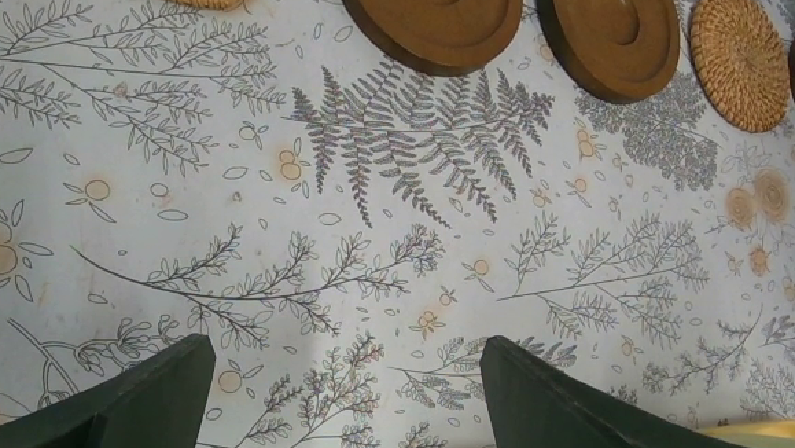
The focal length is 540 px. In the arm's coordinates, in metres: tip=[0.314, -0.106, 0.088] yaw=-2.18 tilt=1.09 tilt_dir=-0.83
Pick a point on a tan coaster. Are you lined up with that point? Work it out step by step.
Tan coaster: pixel (738, 54)
Going straight down, the gripper lands at: (271, 355)
Error right in the image ~ 0.327 m
Error up in the image ~ 0.217 m
Image right, in the arm's axes = (cos(yaw), sin(yaw)) = (cos(-2.18), sin(-2.18)) = (-0.572, -0.820)
Image up, in the arm's axes = (-sin(yaw), cos(yaw)) = (0.820, -0.572)
Move = error right * image right + error up * image up = 0.327 * (-0.572, -0.820) + 0.217 * (0.820, -0.572) = (-0.009, -0.392) m
Goal = tip + move = (0.314, -0.106) + (-0.009, -0.392) = (0.305, -0.498) m
Distance to move = sqrt((-0.009)**2 + (-0.392)**2) = 0.392 m
Lined up (within 0.02 m)? 0.392 >= 0.02, so no
